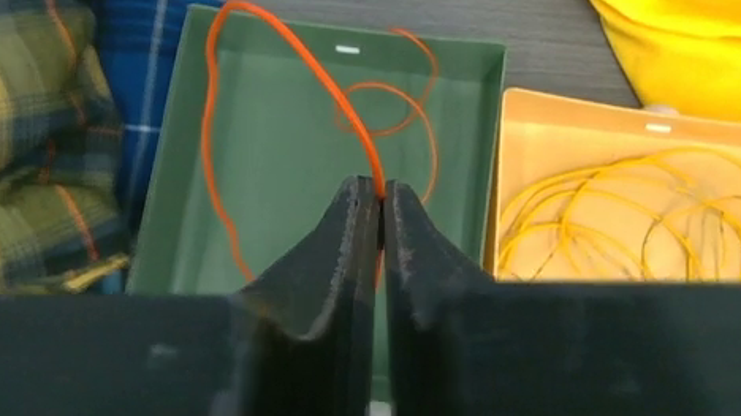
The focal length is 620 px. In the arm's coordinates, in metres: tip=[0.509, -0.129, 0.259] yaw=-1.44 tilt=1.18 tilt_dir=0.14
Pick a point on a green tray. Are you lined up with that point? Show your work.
Green tray: at (281, 165)
Going straight down, the gripper lands at: (382, 266)
Offset right in the picture: about -0.064 m
Offset up in the picture: about 0.062 m
Picture right, in the arm's axes = (cos(yaw), sin(yaw)) = (cos(-1.44), sin(-1.44)) = (0.130, -0.991)
Picture up, in the arm's axes = (-sin(yaw), cos(yaw)) = (0.991, 0.130)
Move = offset right * picture right + offset up * picture up = -0.064 * (0.130, -0.991) + 0.062 * (0.991, 0.130) = (0.053, 0.071) m
Goal = tip + move = (0.509, -0.129) + (0.053, 0.071) = (0.562, -0.058) m
Length of the move = sqrt(0.053^2 + 0.071^2) = 0.089 m
Lined up (within 0.02 m)? 0.089 >= 0.02, so no
